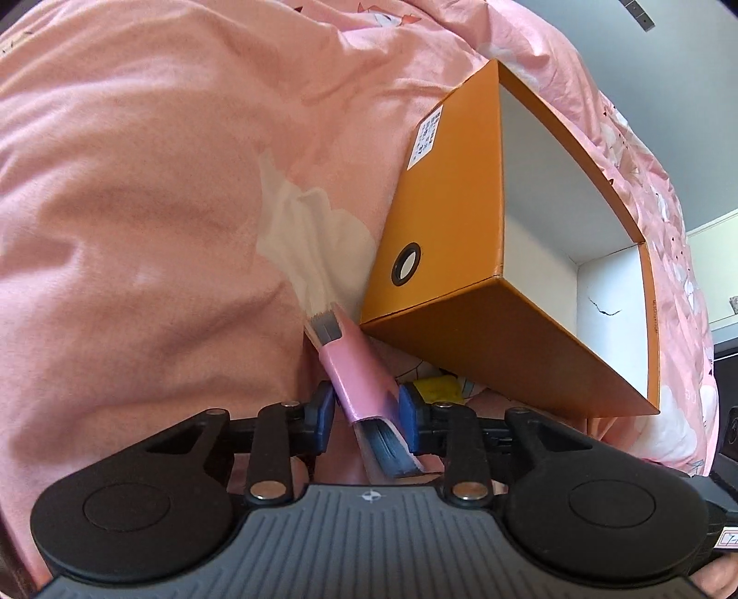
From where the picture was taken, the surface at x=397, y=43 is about 295 millimetres away.
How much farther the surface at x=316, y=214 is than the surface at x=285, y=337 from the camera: 60 millimetres.
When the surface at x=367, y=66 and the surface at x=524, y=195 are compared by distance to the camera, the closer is the surface at x=367, y=66.
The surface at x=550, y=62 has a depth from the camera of 441 millimetres.
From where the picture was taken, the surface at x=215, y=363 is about 122 millimetres away.
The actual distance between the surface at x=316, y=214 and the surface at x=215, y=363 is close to 135 millimetres.
